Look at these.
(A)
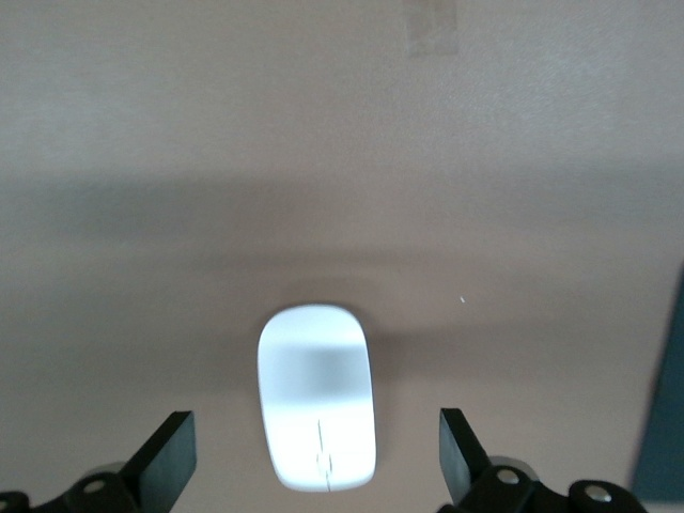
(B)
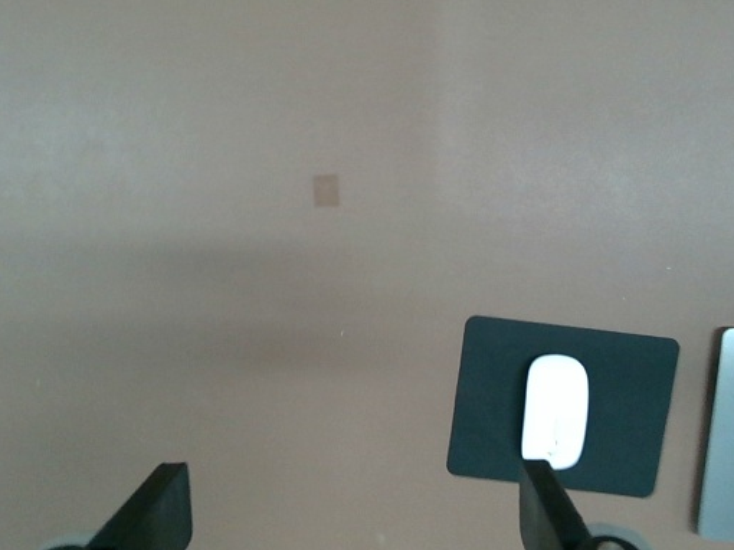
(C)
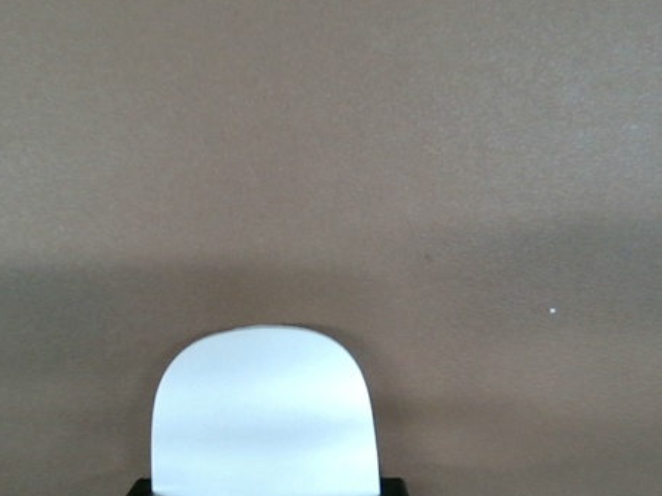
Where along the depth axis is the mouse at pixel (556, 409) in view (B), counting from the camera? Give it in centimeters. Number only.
52.8
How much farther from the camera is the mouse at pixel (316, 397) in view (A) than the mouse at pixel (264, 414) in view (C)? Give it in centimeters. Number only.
7.7
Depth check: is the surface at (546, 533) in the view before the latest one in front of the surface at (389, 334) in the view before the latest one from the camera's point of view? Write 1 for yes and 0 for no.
1
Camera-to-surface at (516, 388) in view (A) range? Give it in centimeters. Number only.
23.6
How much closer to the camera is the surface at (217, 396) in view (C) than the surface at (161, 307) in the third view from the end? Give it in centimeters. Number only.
7.6
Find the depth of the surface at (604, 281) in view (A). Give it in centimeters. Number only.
22.0
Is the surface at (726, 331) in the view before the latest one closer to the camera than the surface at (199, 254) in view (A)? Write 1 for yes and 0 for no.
0
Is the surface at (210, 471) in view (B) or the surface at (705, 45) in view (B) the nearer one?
surface at (705, 45) in view (B)
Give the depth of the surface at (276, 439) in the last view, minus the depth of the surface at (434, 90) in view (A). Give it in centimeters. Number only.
-4.9
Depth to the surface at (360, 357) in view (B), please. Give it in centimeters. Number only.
54.4
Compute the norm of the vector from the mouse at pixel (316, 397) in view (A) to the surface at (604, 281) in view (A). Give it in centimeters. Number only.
16.6
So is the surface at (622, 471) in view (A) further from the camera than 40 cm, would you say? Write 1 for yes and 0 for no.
0
